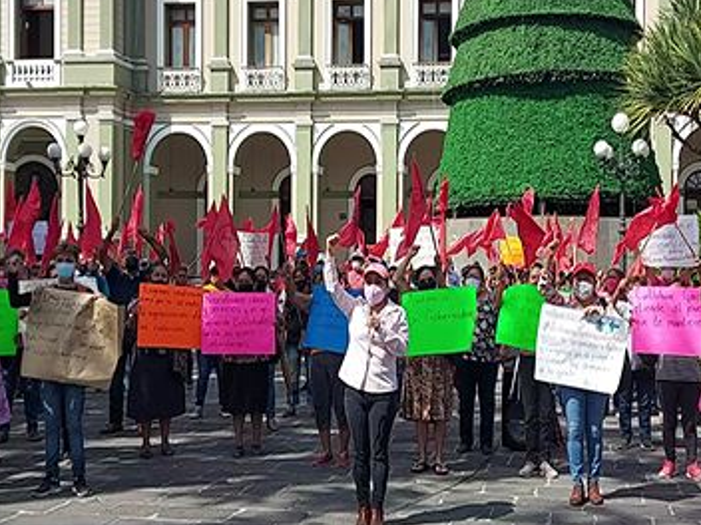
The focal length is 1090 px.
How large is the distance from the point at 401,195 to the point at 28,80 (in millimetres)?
11857

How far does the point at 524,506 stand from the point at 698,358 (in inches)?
83.1

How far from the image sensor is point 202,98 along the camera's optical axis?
1338 inches

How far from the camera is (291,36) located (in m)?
33.9

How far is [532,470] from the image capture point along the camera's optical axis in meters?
9.32

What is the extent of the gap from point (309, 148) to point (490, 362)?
78.2 feet

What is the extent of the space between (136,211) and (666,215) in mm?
7191

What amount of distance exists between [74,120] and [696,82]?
20.8 m

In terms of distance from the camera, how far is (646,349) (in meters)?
9.02

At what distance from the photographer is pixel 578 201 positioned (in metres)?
17.1

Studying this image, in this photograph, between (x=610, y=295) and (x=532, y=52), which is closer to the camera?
(x=610, y=295)

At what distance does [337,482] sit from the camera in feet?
29.5

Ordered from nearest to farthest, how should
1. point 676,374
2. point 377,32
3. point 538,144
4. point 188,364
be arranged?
point 676,374, point 188,364, point 538,144, point 377,32

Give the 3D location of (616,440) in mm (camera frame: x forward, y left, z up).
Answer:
(11237, -2781, -1866)

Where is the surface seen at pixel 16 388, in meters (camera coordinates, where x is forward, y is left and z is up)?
(12.57, 3.77, -1.43)

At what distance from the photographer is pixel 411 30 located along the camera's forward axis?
33.0 metres

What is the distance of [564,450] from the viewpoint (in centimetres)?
1039

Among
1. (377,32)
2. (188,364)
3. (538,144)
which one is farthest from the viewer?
(377,32)

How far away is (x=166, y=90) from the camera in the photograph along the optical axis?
113 ft

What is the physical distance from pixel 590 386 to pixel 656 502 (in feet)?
3.55

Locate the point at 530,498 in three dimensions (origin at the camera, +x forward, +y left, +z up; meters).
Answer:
(8.36, -1.40, -1.83)

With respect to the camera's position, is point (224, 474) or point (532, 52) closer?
point (224, 474)
